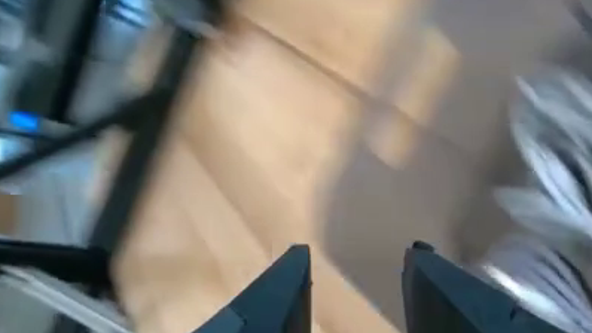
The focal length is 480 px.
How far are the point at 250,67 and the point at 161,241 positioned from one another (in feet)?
0.65

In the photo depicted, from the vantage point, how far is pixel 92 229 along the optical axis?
587 mm

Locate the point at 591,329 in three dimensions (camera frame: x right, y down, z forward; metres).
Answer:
(0.115, 0.063, 0.180)

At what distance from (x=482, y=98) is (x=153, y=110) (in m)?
0.38

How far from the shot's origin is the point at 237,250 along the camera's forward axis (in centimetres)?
38.4

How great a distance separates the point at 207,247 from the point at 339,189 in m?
0.16

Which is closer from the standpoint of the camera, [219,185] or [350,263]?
[350,263]

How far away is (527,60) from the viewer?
0.23 metres

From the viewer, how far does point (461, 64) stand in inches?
10.12

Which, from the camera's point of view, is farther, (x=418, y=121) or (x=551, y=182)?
(x=418, y=121)

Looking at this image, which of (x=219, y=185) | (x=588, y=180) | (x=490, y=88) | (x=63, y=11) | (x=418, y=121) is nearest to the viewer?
(x=588, y=180)

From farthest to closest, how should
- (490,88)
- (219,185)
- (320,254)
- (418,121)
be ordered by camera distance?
1. (219,185)
2. (320,254)
3. (418,121)
4. (490,88)

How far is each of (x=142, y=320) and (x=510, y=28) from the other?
0.43 meters

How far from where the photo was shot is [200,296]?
16.25 inches

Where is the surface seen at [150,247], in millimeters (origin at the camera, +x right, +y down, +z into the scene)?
(-150, 85, 505)

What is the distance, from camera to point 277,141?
373 mm

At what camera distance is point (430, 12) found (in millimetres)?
282

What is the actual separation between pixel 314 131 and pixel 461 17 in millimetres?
124

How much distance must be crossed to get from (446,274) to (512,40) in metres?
0.19

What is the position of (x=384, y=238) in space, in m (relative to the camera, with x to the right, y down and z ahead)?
(0.051, 0.041, 0.272)

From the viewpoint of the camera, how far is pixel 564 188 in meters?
0.19

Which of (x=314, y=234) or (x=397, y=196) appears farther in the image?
(x=314, y=234)

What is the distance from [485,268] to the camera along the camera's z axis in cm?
22.0
